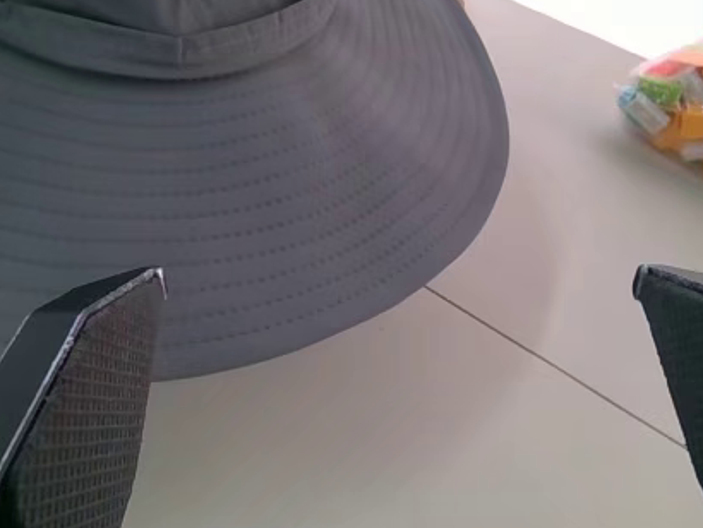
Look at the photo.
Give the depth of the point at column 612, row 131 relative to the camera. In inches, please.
Roughly 18.0 in
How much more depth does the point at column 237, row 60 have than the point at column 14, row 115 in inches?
Roughly 1.0 in
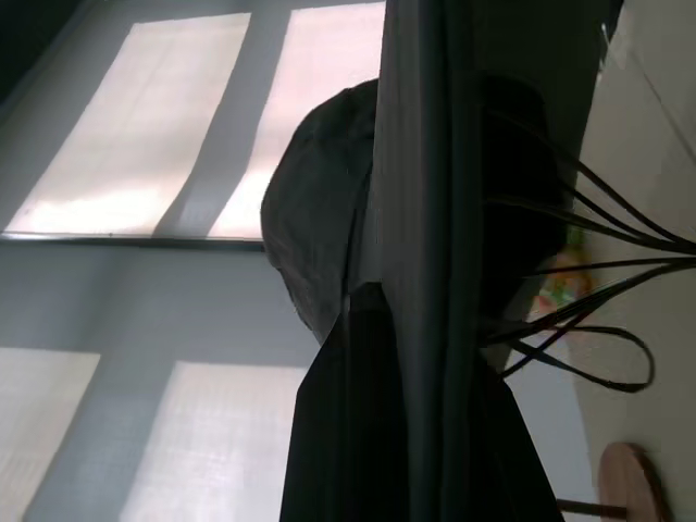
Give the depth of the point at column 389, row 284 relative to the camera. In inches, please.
Roughly 3.2 in
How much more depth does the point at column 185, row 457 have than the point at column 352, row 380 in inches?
Roughly 29.7 in
